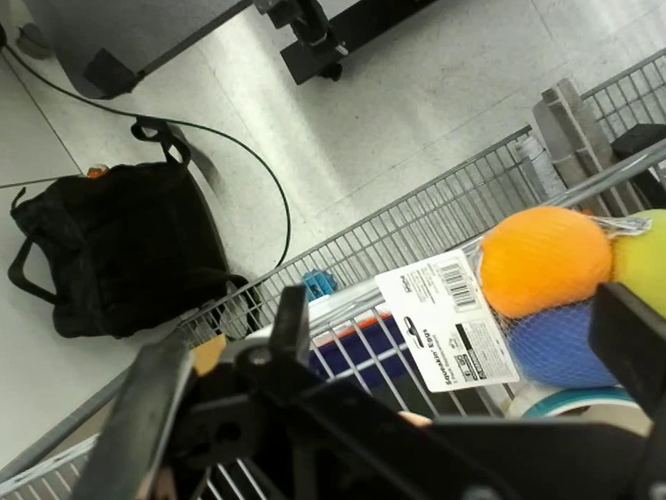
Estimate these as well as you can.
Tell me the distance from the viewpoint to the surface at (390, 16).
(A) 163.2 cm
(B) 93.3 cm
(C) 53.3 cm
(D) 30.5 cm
(B) 93.3 cm
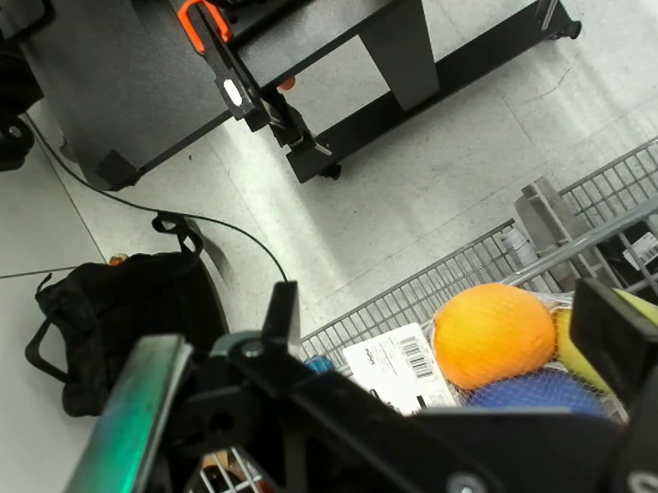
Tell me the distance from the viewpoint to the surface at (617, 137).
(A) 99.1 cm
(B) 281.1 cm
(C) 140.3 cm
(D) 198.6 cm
(A) 99.1 cm
